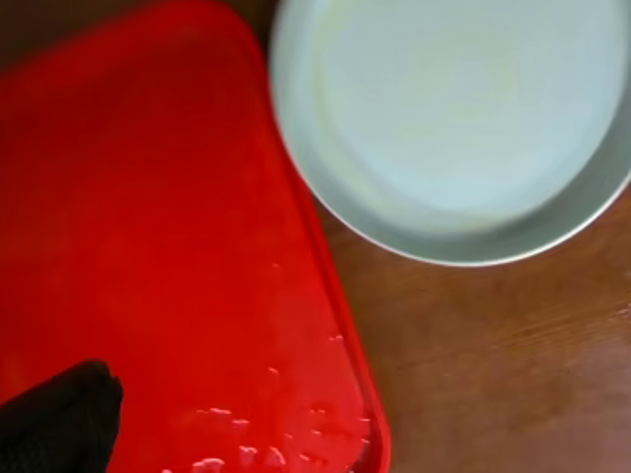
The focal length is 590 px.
The plates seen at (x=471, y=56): still ahead of the fingertips after they advance 13 cm in the direction they face?
Yep
The plates sideways from the fingers: how far, in centimeters? Positive means left.
-4.0
vertical gripper-frame offset to the plates, in centimeters? Positive means down.
-0.4
